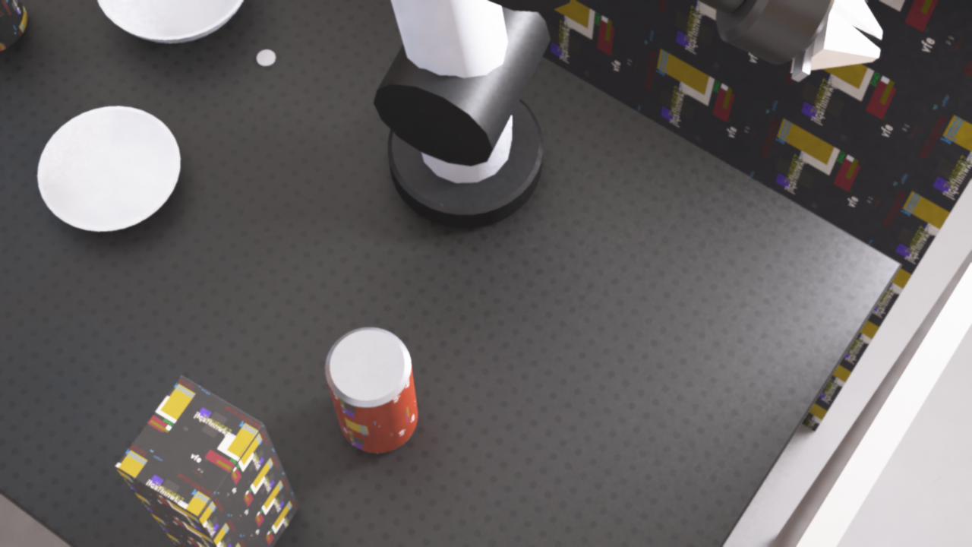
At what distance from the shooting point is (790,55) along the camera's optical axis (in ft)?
3.01

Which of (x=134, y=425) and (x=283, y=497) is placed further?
(x=134, y=425)

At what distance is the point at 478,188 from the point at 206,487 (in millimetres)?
410

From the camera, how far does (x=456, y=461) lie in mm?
1230

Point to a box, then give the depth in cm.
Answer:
[209,472], 100.7 cm

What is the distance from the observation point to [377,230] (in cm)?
131.9

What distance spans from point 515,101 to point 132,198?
37.6cm

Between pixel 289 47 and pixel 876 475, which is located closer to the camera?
pixel 876 475

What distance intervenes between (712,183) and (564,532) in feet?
1.15

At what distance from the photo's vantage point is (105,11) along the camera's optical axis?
1363 millimetres

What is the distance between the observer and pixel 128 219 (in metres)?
1.31

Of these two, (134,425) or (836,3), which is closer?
(836,3)

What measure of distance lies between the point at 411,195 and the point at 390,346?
0.20 m

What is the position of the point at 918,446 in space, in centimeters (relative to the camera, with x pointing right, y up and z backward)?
(62.3, -24.9, -212.9)

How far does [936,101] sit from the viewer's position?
137.8cm

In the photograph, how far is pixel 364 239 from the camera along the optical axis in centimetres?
131.6

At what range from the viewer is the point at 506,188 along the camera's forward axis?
129.7cm

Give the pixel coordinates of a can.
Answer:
(372,389)

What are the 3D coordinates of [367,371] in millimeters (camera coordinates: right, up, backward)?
(-90, -75, -1133)
